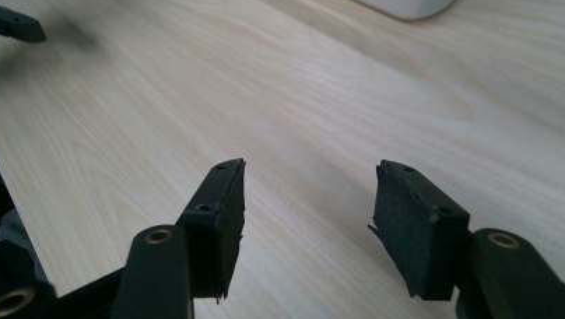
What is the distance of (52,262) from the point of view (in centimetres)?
21.1

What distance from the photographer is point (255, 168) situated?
7.13 inches

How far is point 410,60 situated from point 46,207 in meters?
0.278

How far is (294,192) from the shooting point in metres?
0.168

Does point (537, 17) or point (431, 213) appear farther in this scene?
point (537, 17)

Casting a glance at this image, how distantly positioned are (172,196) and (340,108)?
0.118m

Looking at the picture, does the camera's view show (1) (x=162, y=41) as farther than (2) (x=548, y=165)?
Yes

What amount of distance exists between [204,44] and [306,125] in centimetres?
11.6

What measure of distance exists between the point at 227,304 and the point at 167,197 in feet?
0.256

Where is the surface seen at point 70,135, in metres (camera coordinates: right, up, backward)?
(-0.178, 0.021, -0.253)

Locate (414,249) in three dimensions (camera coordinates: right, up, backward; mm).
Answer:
(34, -23, -78)

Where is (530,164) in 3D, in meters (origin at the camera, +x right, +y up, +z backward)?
(0.110, -0.002, -0.134)

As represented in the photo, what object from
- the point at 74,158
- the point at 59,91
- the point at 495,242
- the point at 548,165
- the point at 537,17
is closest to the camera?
the point at 495,242

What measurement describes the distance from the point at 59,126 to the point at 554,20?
1.153 feet

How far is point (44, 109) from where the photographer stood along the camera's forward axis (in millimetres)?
280

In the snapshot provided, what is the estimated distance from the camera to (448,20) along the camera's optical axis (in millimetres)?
172

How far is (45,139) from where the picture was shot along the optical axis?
263mm

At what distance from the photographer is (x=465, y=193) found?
139 millimetres

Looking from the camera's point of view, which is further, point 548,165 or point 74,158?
point 74,158

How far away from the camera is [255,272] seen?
0.524ft

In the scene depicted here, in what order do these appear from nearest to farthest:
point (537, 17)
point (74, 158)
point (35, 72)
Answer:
point (537, 17) < point (74, 158) < point (35, 72)

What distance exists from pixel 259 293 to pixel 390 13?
177mm

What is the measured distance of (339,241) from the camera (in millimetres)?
151
